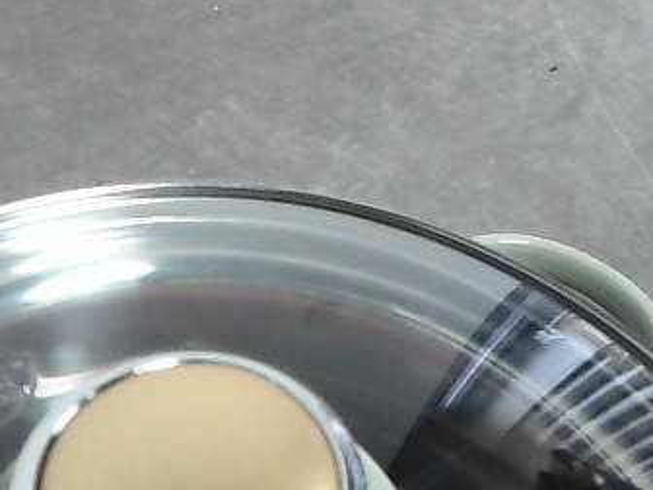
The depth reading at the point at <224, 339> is 0.222 m.
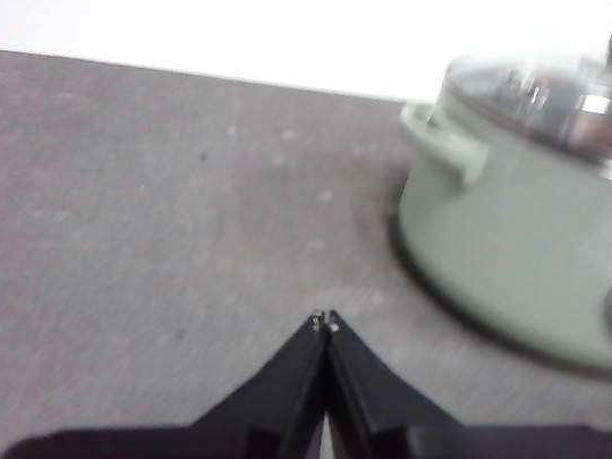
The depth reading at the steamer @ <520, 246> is 0.297 m.
